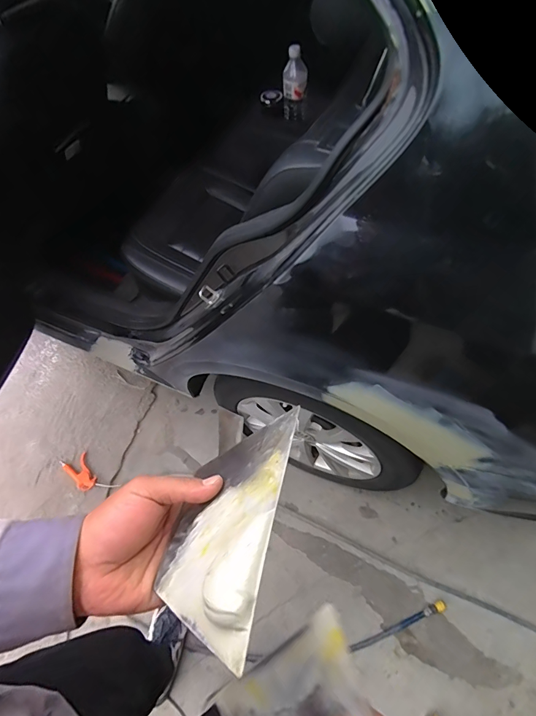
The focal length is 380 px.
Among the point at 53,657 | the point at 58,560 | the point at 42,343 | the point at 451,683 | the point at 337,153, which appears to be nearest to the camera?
the point at 58,560

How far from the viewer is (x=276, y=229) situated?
625 mm

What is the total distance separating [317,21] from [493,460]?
0.793 m

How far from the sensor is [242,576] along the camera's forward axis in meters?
0.227

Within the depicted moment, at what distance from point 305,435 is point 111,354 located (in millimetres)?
740

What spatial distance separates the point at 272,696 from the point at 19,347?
1.170m

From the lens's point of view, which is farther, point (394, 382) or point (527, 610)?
point (527, 610)

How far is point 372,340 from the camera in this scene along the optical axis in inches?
23.39

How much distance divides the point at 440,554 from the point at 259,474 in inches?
45.93

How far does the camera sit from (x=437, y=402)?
619 mm

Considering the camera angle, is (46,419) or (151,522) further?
(46,419)

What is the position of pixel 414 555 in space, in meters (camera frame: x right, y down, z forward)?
(0.464, 0.623, 1.187)

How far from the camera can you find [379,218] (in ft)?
1.633

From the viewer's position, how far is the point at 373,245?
1.705 feet

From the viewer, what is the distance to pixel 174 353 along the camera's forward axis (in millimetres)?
925

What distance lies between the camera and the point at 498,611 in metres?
1.094

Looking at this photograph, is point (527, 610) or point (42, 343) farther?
point (42, 343)

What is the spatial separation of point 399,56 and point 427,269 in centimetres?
25.5

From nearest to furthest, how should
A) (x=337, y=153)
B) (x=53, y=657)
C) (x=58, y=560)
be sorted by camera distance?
(x=58, y=560), (x=337, y=153), (x=53, y=657)

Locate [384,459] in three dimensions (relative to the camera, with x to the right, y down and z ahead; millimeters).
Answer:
(285, 246, 917)

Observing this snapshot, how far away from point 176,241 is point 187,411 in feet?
2.157

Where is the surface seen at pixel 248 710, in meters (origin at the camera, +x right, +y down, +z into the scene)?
(-0.014, 0.248, 0.264)

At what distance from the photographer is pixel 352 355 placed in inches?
24.57
